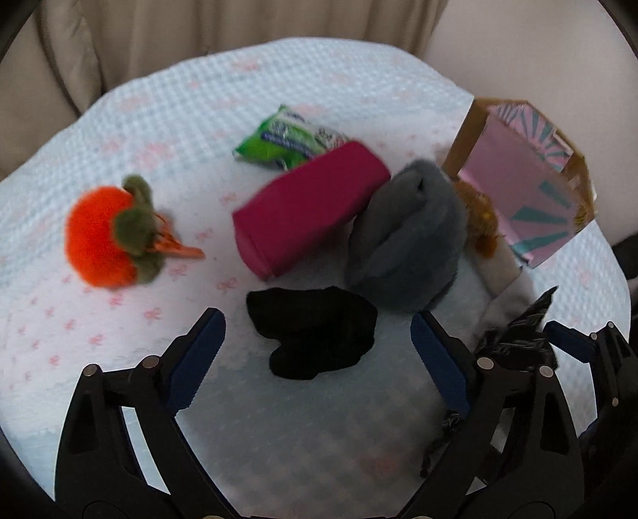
please estimate depth for point <136, 325>
In cm, please. Tell me briefly.
Point <136, 325> sits 12.9 centimeters from the camera.
Please compare point <456, 313> and point <485, 89> and say which is nearer to the camera. Tell me briefly.
Between point <456, 313> and point <485, 89>, the one that comes first in depth is point <456, 313>.
What is the distance between point <132, 116> and point <277, 199>, measured point to point, in cm? Tell me briefly.
Straight-line distance, point <132, 116> to point <277, 199>: 32.0 centimeters.
How far off is point <318, 66> from whoever took this picture, in cm? Tell me briefly.
Point <318, 66> sits 37.4 centimeters from the camera.
